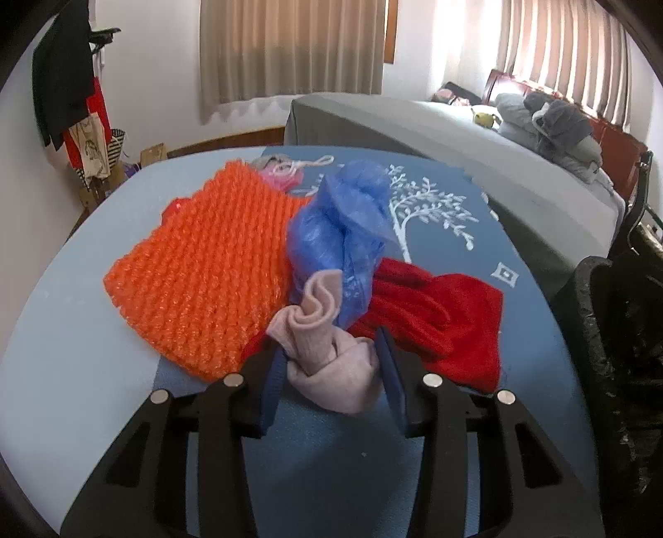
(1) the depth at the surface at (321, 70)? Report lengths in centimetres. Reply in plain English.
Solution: The surface at (321, 70) has a depth from the camera of 157.0 centimetres.
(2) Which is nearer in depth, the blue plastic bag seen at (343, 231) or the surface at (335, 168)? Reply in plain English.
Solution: Comparing the blue plastic bag seen at (343, 231) and the surface at (335, 168), the smaller distance from the camera belongs to the blue plastic bag seen at (343, 231).
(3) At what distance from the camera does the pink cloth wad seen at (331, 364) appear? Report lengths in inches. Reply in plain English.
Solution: The pink cloth wad seen at (331, 364) lies at roughly 4.0 inches from the camera.
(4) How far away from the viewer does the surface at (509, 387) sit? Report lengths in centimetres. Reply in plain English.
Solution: Looking through the camera, the surface at (509, 387) is about 12.1 centimetres away.
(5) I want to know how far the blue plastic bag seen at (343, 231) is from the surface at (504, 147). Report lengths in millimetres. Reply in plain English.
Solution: The actual distance between the blue plastic bag seen at (343, 231) and the surface at (504, 147) is close to 1160 millimetres.
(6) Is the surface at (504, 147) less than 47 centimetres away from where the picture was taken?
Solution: nope
